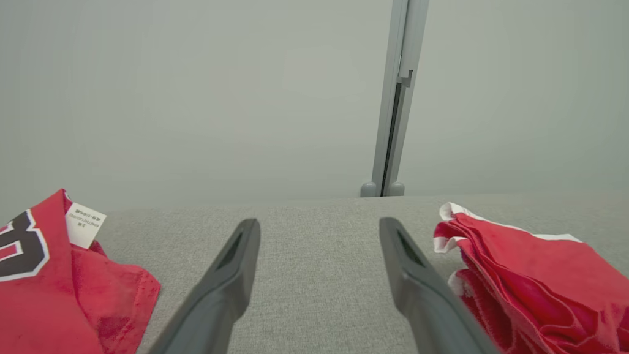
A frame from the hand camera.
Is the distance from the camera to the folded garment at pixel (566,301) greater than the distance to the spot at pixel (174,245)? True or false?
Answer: false
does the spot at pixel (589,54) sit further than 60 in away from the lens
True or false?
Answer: false
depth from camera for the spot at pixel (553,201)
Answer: ~42.4 cm
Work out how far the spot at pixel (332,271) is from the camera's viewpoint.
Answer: ~27.4 cm
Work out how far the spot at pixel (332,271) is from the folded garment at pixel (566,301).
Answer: ~17.5 cm
